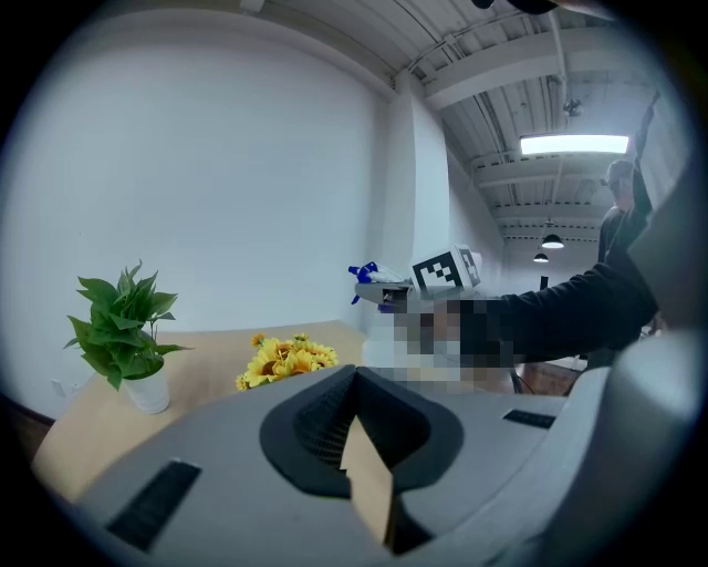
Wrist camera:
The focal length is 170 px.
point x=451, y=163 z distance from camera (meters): 2.15
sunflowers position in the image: x=285, y=360
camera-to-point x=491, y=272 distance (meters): 3.75
